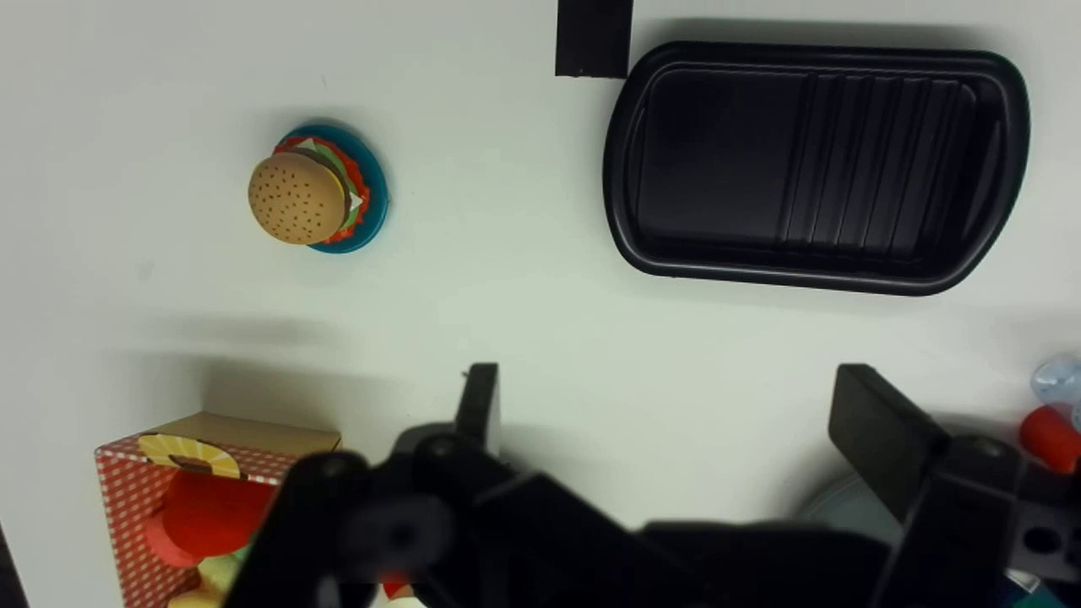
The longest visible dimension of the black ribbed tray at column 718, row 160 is 0.261 meters.
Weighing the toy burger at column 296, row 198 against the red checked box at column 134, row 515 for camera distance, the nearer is the toy burger.
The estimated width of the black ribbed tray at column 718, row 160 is 0.156 meters.
